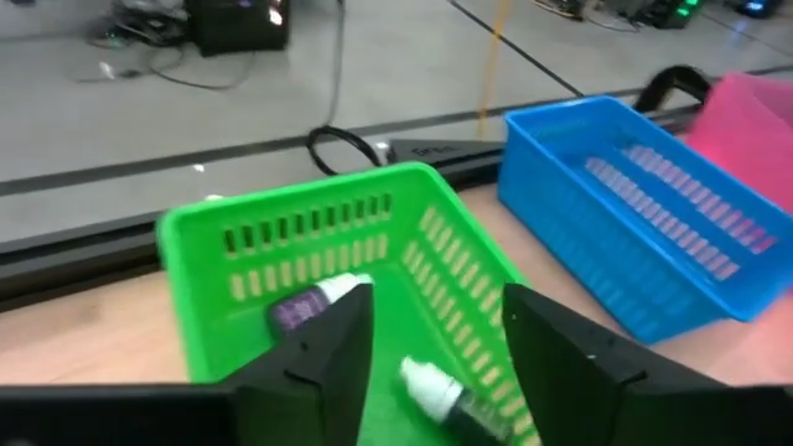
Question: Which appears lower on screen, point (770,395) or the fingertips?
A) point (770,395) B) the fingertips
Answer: A

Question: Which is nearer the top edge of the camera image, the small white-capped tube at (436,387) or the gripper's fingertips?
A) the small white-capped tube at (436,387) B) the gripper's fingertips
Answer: B

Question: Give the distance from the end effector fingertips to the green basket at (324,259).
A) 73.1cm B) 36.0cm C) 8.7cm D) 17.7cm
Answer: C

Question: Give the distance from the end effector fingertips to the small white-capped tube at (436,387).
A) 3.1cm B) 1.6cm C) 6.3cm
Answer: C

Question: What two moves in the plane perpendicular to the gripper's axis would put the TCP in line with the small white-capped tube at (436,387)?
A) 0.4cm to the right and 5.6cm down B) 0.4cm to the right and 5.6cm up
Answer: A

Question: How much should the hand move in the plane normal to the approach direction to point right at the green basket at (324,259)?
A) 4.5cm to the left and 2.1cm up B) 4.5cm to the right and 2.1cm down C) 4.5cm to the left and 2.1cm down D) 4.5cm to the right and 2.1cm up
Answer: C

